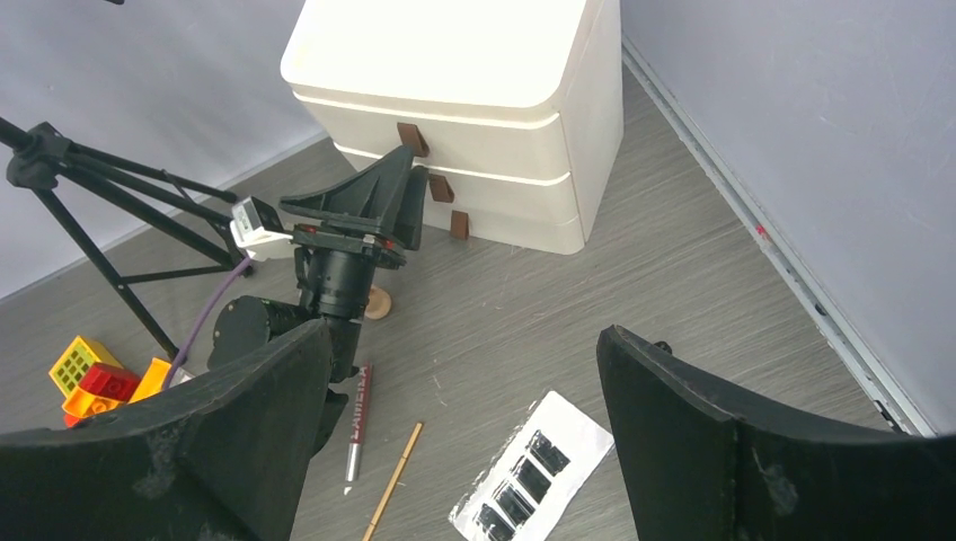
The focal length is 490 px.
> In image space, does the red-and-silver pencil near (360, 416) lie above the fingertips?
no
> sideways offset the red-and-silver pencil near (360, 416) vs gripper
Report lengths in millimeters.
left: 124 millimeters
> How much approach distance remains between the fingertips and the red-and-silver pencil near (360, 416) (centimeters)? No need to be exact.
~15 centimeters
